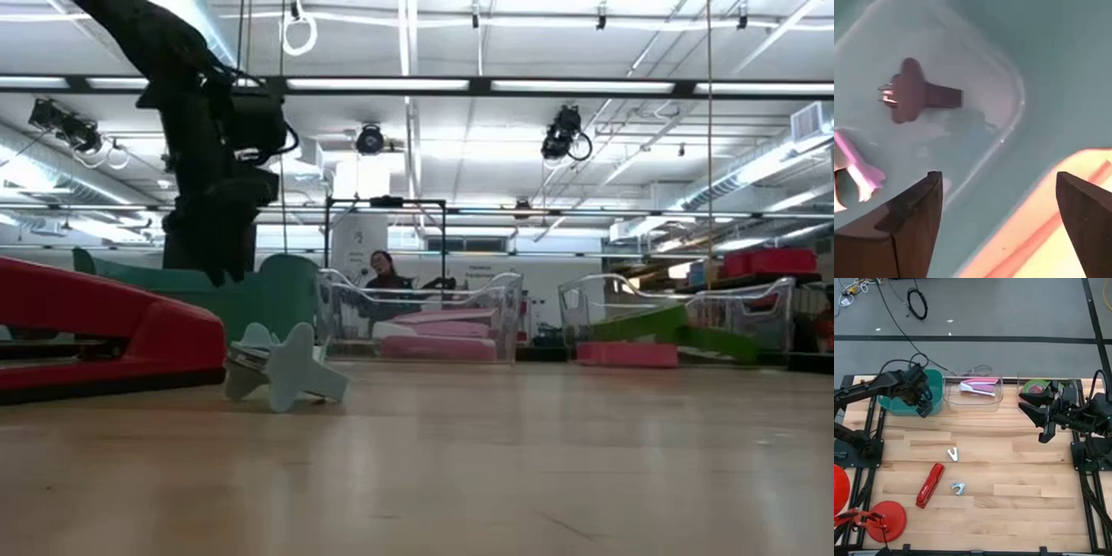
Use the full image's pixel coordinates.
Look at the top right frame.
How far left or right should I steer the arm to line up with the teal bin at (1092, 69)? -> right 4.1 centimetres
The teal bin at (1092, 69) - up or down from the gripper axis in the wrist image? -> up
